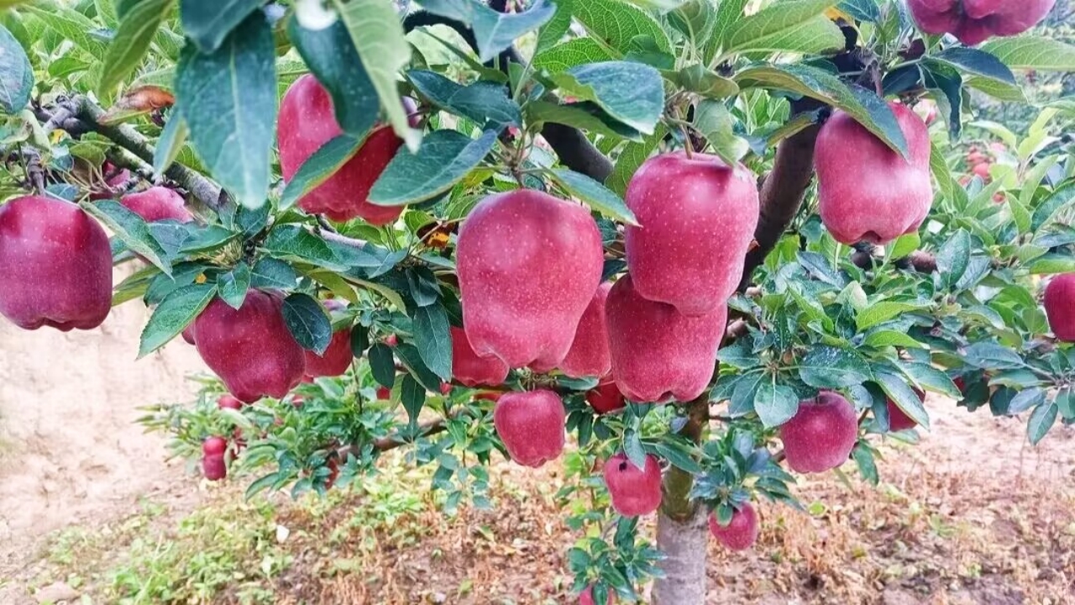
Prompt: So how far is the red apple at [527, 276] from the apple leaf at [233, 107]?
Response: 0.207 m

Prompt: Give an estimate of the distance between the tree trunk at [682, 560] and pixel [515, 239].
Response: 1.116 m

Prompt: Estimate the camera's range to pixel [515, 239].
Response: 0.475 m

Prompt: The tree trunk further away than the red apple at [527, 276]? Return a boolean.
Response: True

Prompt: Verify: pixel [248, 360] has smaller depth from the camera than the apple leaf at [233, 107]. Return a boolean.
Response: False

